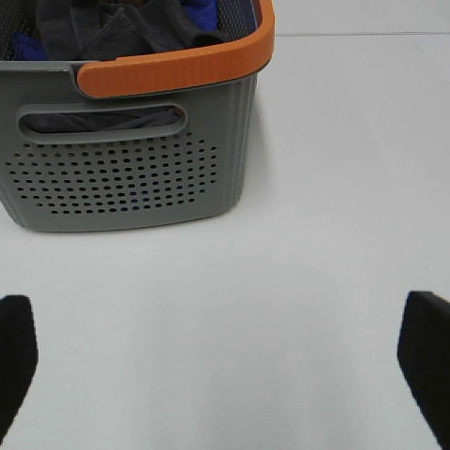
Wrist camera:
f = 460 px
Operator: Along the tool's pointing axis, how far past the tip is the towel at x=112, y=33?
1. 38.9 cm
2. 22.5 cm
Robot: 1
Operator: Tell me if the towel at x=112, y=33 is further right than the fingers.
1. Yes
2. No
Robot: 2
